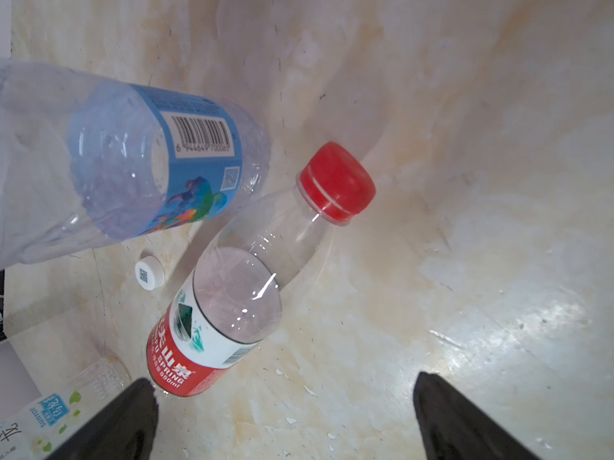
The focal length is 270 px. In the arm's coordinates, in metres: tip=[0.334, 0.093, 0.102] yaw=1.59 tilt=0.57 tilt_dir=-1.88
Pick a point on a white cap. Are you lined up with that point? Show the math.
White cap: at (150, 274)
Going straight down, the gripper lands at: (363, 287)
Offset right in the image ≈ -0.196 m
Offset up in the image ≈ -0.033 m (measured parallel to the ground, though from here the point appears above the landing spot)
Image right, in the arm's axes = (cos(yaw), sin(yaw)) = (cos(1.59), sin(1.59)) = (-0.019, 1.000)
Image up, in the arm's axes = (-sin(yaw), cos(yaw)) = (-1.000, -0.019)
Move = offset right × image right + offset up × image up = -0.196 × (-0.019, 1.000) + (-0.033) × (-1.000, -0.019) = (0.037, -0.195) m
Goal = tip + move = (0.334, 0.093) + (0.037, -0.195) = (0.371, -0.102) m
Length of the move = √(0.037² + (-0.195)²) = 0.198 m
Lined up (within 0.02 m)? 0.198 ≥ 0.02, so no
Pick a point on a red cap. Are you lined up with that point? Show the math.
Red cap: at (335, 180)
Going straight down, the gripper lands at: (363, 287)
Offset right in the image ≈ -0.004 m
Offset up in the image ≈ 0.063 m
Image right, in the arm's axes = (cos(yaw), sin(yaw)) = (cos(1.59), sin(1.59)) = (-0.019, 1.000)
Image up, in the arm's axes = (-sin(yaw), cos(yaw)) = (-1.000, -0.019)
Move = offset right × image right + offset up × image up = -0.004 × (-0.019, 1.000) + 0.063 × (-1.000, -0.019) = (-0.063, -0.005) m
Goal = tip + move = (0.334, 0.093) + (-0.063, -0.005) = (0.271, 0.088) m
Length of the move = √((-0.063)² + (-0.005)²) = 0.063 m
Lined up (within 0.02 m)? 0.063 ≥ 0.02, so no
